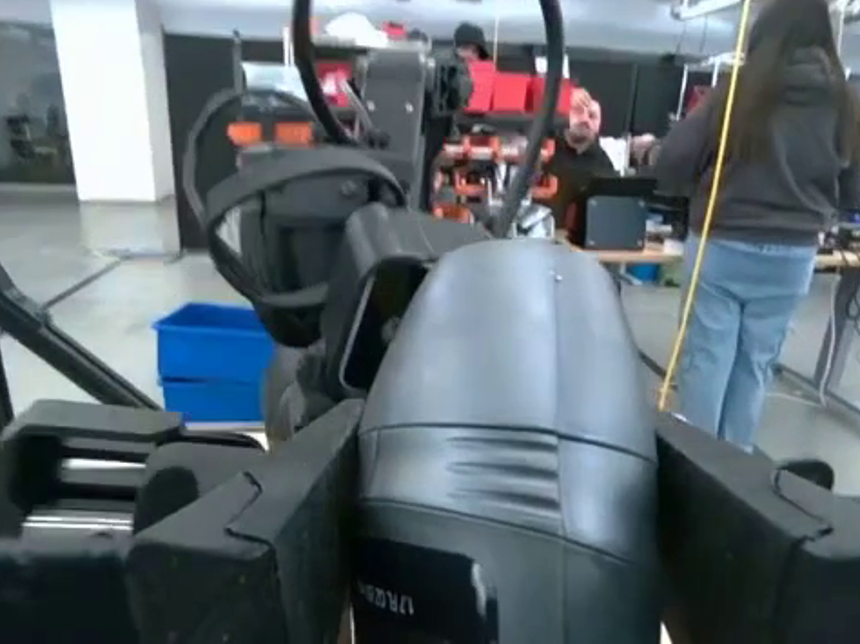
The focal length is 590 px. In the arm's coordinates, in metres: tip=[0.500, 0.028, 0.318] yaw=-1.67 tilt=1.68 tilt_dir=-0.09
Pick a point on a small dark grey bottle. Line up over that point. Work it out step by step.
Small dark grey bottle: at (507, 409)
Where the gripper would land: (483, 421)
Offset right in the picture ≈ 0.000 m
Offset up in the picture ≈ -0.024 m (as if seen from straight overhead; perspective puts the point's pixel above the landing spot)
Picture right, in the arm's axes = (cos(yaw), sin(yaw)) = (cos(-1.67), sin(-1.67)) = (-0.099, -0.995)
Picture up, in the arm's axes = (-sin(yaw), cos(yaw)) = (0.995, -0.099)
Move = offset right × picture right + offset up × picture up = 0.000 × (-0.099, -0.995) + (-0.024) × (0.995, -0.099) = (-0.024, 0.002) m
New position = tip + move = (0.500, 0.028) + (-0.024, 0.002) = (0.476, 0.030) m
Length of the move = √((-0.024)² + 0.002²) = 0.024 m
Already lined up (within 0.02 m)? 0.024 ≥ 0.02, so no
